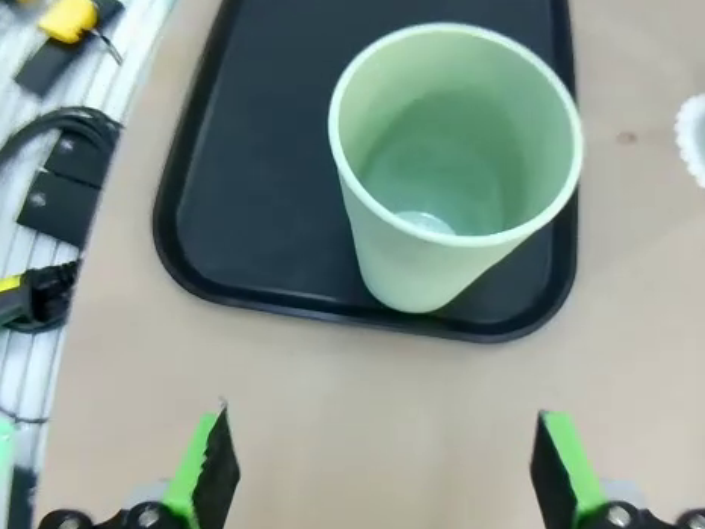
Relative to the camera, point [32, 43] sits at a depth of 22.2 in.
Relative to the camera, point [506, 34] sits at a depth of 14.8 in.
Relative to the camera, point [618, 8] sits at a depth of 15.4 in.
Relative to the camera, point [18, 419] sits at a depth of 17.5 in.
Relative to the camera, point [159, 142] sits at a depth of 13.9 in.
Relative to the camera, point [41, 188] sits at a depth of 19.5 in.
